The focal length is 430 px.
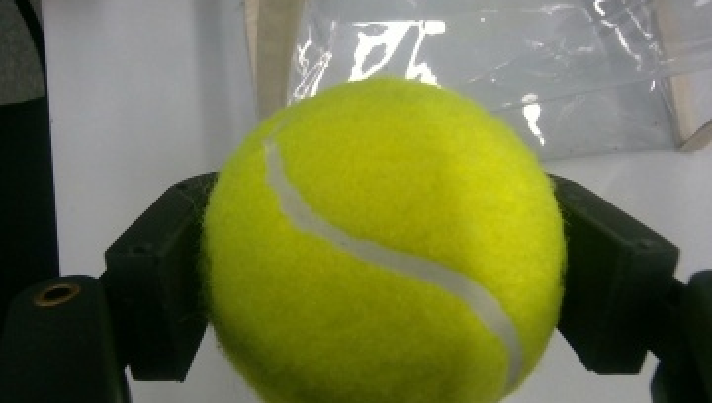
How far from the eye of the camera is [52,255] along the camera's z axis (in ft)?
1.172

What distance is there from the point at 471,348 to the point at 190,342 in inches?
2.03

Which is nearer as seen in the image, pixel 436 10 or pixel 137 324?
pixel 137 324

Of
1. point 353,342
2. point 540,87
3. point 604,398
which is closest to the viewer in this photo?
point 353,342

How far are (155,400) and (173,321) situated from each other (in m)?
0.204

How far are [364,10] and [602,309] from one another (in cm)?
24.5

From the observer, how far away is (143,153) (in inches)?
10.31

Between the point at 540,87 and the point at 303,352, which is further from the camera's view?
the point at 540,87

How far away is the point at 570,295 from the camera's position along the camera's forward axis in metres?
0.088

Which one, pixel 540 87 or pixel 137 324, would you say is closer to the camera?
pixel 137 324

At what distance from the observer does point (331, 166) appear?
2.78 inches

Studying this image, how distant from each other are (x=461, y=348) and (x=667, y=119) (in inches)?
10.48

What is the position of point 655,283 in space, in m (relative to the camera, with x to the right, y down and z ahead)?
(0.051, 0.014, 0.074)

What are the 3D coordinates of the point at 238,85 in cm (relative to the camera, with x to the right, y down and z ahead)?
(-7.4, -7.3, 26.8)

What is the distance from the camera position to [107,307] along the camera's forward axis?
0.223 feet

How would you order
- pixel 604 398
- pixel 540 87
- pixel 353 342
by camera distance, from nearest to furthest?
1. pixel 353 342
2. pixel 604 398
3. pixel 540 87

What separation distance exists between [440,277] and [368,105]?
1.32 inches

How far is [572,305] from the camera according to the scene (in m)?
0.087

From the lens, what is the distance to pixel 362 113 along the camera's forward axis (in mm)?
77

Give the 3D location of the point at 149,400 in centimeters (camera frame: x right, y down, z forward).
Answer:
(-11.7, 11.3, 23.6)

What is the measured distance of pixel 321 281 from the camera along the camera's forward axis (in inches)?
2.57

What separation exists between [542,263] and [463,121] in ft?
0.093

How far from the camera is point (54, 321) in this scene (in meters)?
0.062
